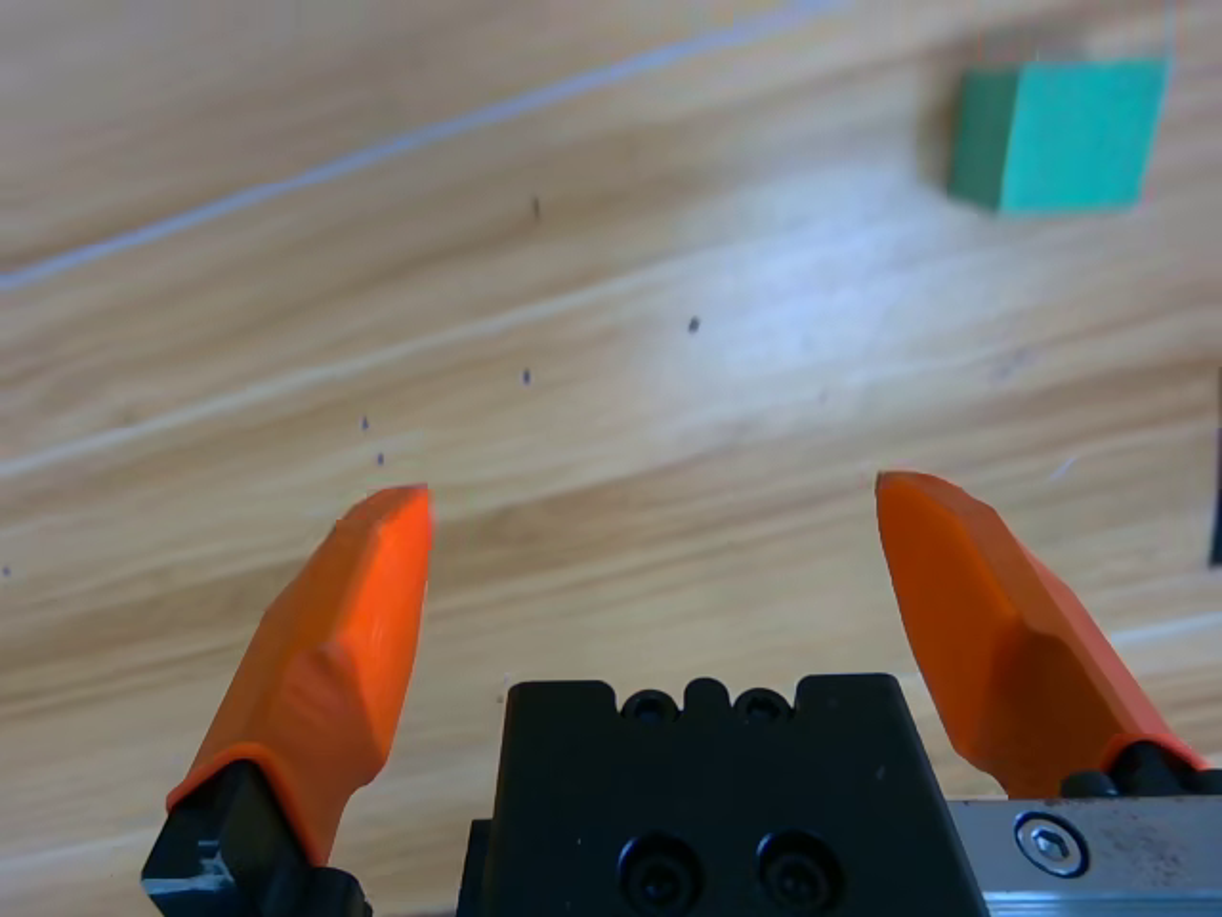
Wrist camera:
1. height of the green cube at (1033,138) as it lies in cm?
4.1 centimetres
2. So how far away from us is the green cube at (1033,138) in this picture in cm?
21.2 centimetres
